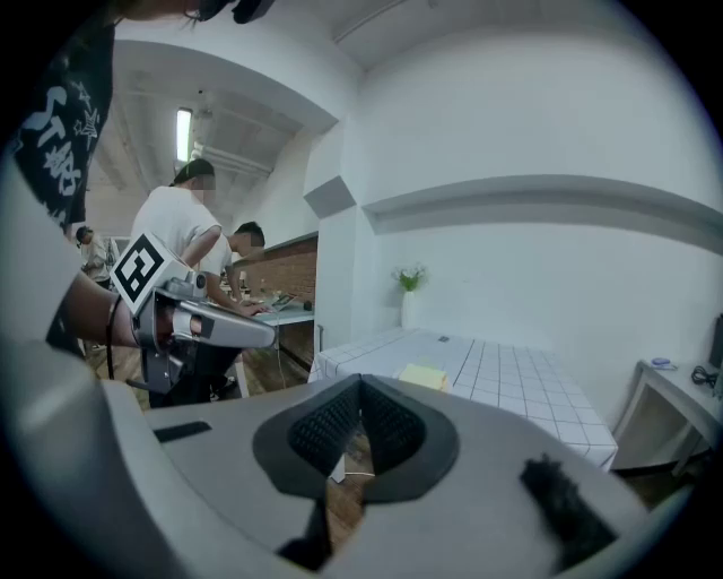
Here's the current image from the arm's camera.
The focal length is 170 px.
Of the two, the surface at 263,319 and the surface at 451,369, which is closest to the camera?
surface at 451,369
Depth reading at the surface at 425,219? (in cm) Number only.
88.4
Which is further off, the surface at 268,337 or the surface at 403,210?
surface at 403,210
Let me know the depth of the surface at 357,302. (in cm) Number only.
103.5
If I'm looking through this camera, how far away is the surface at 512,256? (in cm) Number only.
60.9
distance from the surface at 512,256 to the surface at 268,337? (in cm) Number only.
90.8
